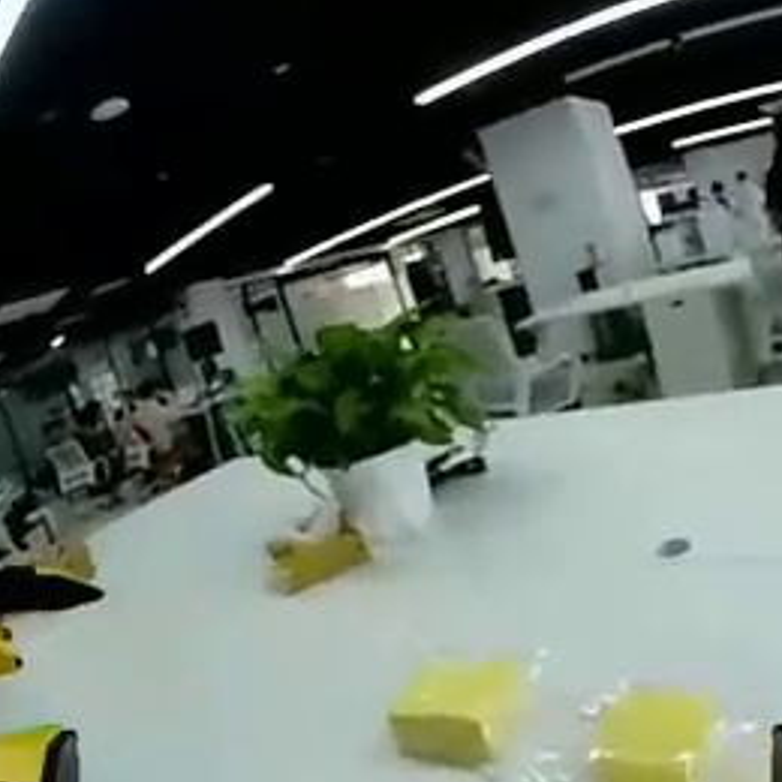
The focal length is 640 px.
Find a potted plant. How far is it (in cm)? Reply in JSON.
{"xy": [350, 410], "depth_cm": 81.8}
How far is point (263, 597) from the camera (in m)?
0.88
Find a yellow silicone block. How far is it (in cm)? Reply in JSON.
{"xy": [651, 732], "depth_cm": 35.5}
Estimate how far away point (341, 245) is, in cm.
557.5
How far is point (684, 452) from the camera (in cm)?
89.1
